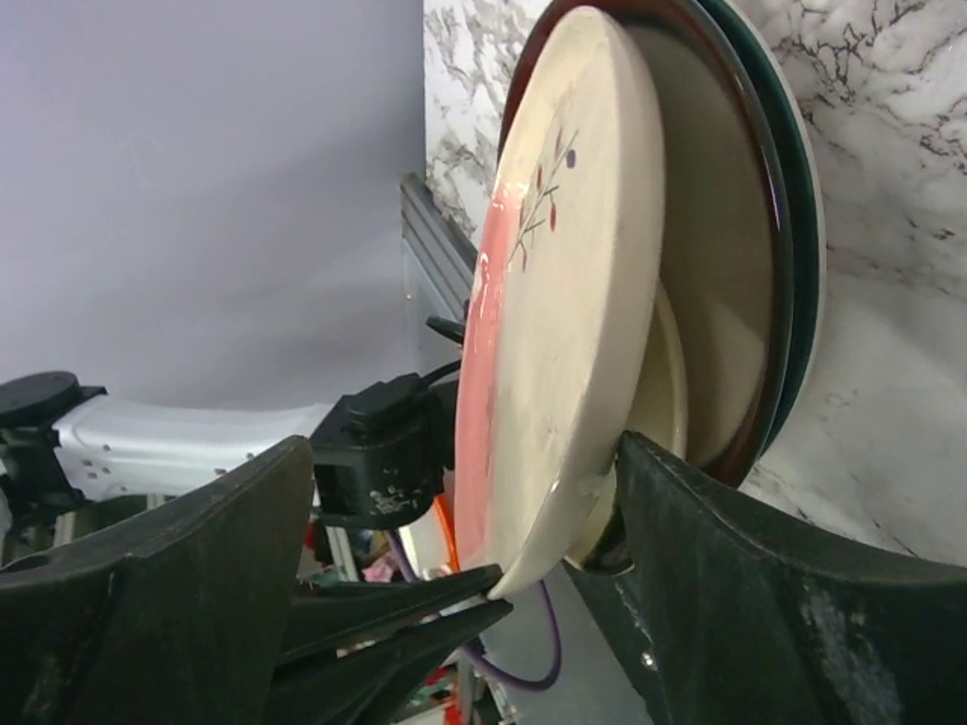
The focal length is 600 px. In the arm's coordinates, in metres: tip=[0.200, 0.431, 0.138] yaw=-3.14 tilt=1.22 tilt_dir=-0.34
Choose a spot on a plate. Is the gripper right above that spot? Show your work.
Plate: pixel (727, 257)
Spot straight below the gripper: (670, 391)
Offset right in the image ≈ -0.006 m (measured in the arm's xy plane; from this camera angle, the point appears right of the landing spot)
Offset up in the image ≈ 0.036 m
Image right, in the arm's axes = (cos(yaw), sin(yaw)) = (cos(-3.14), sin(-3.14)) = (-1.000, -0.002)
Image up, in the arm's axes = (-sin(yaw), cos(yaw)) = (0.002, -1.000)
Move = offset right × image right + offset up × image up = -0.006 × (-1.000, -0.002) + 0.036 × (0.002, -1.000) = (0.006, -0.036) m
Goal = tip + move = (0.200, 0.431) + (0.006, -0.036) = (0.206, 0.395) m
Distance to move = √(0.006² + (-0.036)²) = 0.036 m
Lined up (within 0.02 m)? 0.036 ≥ 0.02, so no
